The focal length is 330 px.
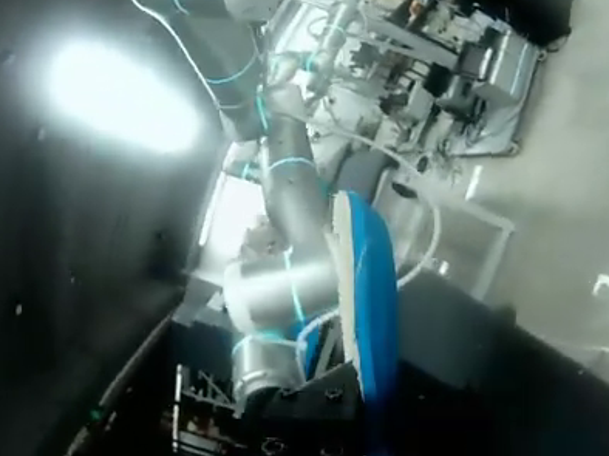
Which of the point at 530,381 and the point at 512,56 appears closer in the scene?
the point at 530,381

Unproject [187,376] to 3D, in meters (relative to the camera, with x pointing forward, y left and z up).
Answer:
(3.958, 1.689, -1.952)

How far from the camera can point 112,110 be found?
2.295 metres

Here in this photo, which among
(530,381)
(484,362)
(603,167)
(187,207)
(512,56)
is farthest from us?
(187,207)

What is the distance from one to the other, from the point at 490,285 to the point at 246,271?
132.8cm

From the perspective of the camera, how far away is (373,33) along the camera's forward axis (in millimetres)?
1647

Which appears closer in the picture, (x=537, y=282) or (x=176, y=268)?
(x=537, y=282)

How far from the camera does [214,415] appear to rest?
406.1 cm

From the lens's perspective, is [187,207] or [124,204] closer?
[124,204]

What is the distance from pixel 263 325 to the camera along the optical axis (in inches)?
16.54

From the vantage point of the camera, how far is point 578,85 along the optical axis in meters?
1.022

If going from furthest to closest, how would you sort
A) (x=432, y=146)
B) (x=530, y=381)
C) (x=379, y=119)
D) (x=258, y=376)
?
(x=379, y=119), (x=432, y=146), (x=258, y=376), (x=530, y=381)

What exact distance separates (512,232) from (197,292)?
6195 mm

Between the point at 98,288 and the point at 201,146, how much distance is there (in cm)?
300.6

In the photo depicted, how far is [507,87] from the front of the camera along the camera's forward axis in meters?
1.375

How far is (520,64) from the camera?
1.347 m

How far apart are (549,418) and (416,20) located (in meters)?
2.344

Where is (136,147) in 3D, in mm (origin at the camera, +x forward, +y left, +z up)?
(3712, 2191, 1014)

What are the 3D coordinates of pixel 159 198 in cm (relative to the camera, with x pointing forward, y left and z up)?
(477.8, 229.4, 46.7)

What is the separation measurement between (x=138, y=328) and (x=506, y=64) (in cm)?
555.1

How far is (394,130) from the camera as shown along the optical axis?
3749 millimetres

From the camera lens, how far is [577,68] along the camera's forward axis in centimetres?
104.3

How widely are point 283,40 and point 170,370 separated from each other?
19.325 feet
